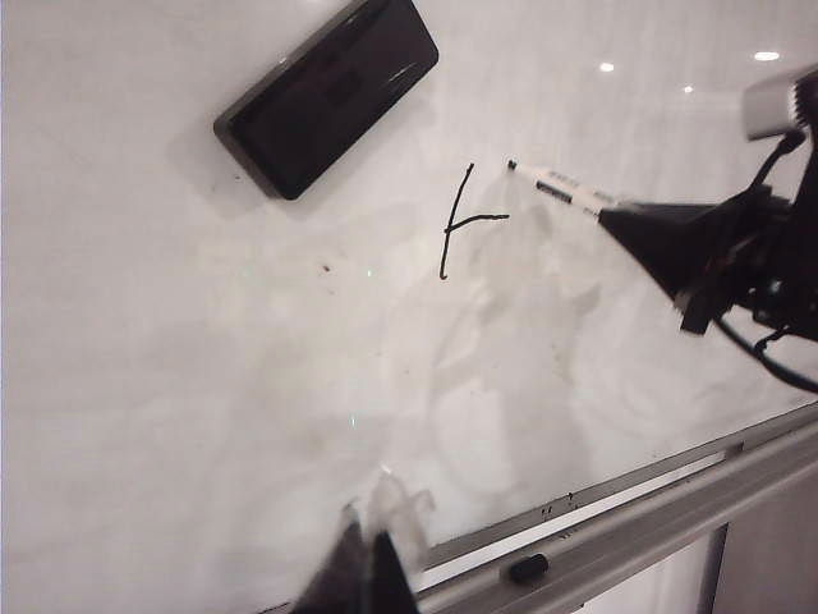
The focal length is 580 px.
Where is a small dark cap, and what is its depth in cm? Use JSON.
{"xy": [528, 568], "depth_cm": 49.5}
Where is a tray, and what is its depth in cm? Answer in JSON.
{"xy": [638, 518], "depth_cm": 59.7}
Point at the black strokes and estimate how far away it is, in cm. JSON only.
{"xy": [449, 229], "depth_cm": 39.3}
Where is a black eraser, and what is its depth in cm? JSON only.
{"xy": [326, 95], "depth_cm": 29.4}
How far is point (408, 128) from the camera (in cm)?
35.6
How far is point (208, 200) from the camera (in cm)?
29.9
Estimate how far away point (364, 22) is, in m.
0.297
